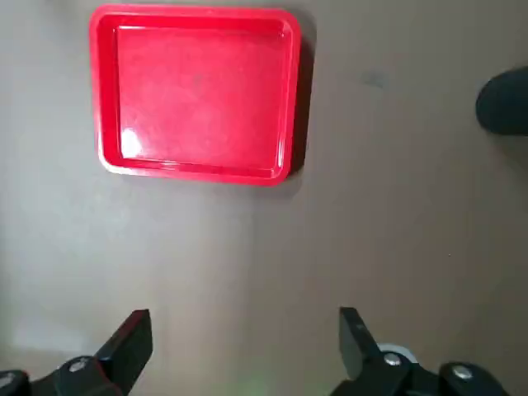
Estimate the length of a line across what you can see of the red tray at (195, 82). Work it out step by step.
True size: about 32.8 cm
Edge pixels: (93, 89), (295, 98)
Size in the image = sqrt((295 - 93)^2 + (98 - 89)^2) = 202 px
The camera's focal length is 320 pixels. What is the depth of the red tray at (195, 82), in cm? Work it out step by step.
Distance from the camera = focal length * true size / size in the image = 320 * 32.8 / 202 = 52.0 cm
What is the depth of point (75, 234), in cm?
61.6
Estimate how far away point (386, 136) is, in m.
0.512
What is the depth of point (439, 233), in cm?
53.9
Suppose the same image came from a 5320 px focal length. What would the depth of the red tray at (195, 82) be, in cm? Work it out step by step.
Distance from the camera = focal length * true size / size in the image = 5320 * 32.8 / 202 = 863.8 cm
